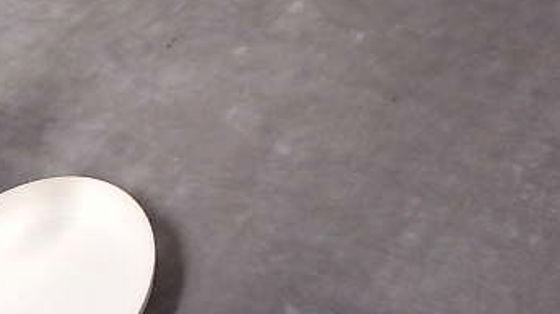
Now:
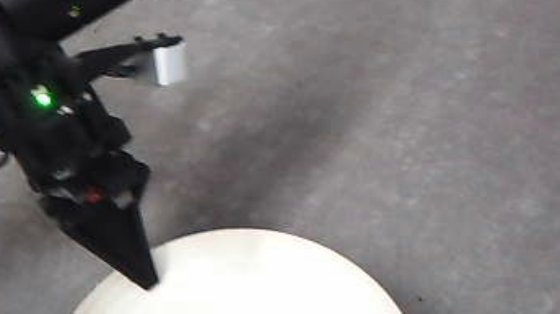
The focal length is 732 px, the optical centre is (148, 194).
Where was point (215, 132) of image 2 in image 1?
[295, 156]
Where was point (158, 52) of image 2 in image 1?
moved
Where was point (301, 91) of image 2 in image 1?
[397, 107]
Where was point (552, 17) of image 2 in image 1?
out of view
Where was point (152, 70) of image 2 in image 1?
moved
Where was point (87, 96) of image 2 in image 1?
moved
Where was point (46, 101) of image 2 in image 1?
moved
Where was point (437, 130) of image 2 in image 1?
out of view
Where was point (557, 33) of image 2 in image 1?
out of view
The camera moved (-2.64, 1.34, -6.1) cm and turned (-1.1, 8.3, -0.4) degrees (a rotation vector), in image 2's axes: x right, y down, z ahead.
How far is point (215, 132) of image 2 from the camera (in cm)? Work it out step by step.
In image 1: (295, 156)
Lens distortion: small
With the camera's turn undone = (295, 156) rotated by (1.1, -8.3, 0.4) degrees = (187, 143)
Shift in x = 187 − 215 = -28 px
Pixels from centre = 187 − 148 = 39 px
Depth = (focal length × move right − pixels from centre × move ahead) ÷ shift = (732 × (-2.64) − 39 × (-6.1)) ÷ (-28) = (-1932.48 − (-237.9)) ÷ (-28) = -1694.58 ÷ (-28) = 60.5 cm
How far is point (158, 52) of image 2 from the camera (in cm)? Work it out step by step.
In image 1: it moved, so can't triangulate
Depth by eye ≈ 41.9 cm
